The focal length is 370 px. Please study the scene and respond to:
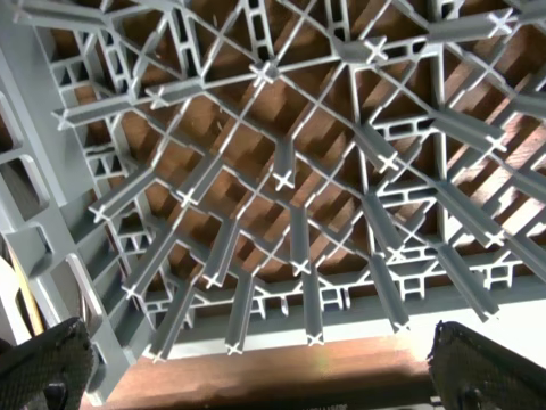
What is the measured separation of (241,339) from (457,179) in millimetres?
199

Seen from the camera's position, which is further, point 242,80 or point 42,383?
point 242,80

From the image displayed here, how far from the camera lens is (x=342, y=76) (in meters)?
0.26

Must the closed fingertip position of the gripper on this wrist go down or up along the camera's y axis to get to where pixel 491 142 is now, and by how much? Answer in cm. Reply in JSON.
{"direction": "up", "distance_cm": 6.5}

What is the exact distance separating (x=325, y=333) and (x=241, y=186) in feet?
0.46

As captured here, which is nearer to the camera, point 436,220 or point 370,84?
point 370,84

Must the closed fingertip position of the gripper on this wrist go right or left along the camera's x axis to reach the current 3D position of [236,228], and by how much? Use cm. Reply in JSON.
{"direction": "left", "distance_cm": 2.6}

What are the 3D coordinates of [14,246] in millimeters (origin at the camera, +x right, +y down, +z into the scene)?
(-151, 24, 210)

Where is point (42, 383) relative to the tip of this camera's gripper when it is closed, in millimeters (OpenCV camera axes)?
(-44, 2, -22)

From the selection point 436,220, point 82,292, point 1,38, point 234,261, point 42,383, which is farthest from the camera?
point 234,261

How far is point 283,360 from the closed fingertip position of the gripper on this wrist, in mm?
294

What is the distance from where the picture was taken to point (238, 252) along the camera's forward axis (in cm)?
31.8

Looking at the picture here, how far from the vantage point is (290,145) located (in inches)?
9.78

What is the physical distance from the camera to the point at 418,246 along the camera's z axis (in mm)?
292

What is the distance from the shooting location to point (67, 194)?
251 millimetres

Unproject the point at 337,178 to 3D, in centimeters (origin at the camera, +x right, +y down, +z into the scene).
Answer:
(4.8, -2.0, 27.7)

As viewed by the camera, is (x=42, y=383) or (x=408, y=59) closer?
(x=42, y=383)

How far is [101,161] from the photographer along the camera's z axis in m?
0.28

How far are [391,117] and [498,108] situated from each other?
76mm

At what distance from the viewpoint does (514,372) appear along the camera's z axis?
0.223 feet

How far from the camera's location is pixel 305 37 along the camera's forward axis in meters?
0.25

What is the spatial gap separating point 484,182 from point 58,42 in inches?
12.93

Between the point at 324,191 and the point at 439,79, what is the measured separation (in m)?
0.11

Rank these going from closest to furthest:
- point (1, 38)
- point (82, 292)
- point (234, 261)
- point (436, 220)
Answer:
point (1, 38)
point (82, 292)
point (436, 220)
point (234, 261)

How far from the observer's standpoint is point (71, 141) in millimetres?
263

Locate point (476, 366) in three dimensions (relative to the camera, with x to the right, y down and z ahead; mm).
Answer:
(43, 34, 79)

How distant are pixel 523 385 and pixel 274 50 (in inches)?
9.11
